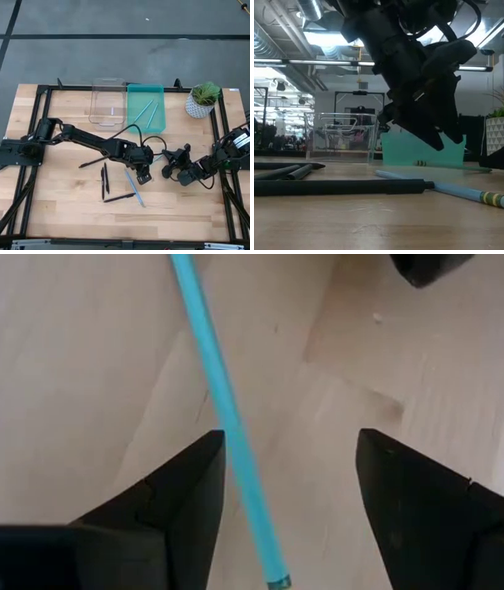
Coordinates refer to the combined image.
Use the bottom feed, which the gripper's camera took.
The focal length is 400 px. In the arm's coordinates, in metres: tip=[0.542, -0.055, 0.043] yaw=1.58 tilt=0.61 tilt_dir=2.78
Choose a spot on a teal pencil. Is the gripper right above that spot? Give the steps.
Teal pencil: at (214, 371)
Spot straight below the gripper: (250, 451)
Error right in the image ≈ -0.014 m
Error up in the image ≈ 0.028 m
Image right, in the arm's axes = (cos(yaw), sin(yaw)) = (cos(1.58), sin(1.58)) = (-0.009, 1.000)
Image up, in the arm's axes = (-sin(yaw), cos(yaw)) = (-1.000, -0.009)
Move = error right · image right + error up · image up = -0.014 · (-0.009, 1.000) + 0.028 · (-1.000, -0.009) = (-0.028, -0.014) m
Goal = tip + move = (0.542, -0.055) + (-0.028, -0.014) = (0.514, -0.069) m
Length of the move = √((-0.028)² + (-0.014)²) = 0.031 m
Lined up (within 0.02 m)? 0.031 ≥ 0.02, so no
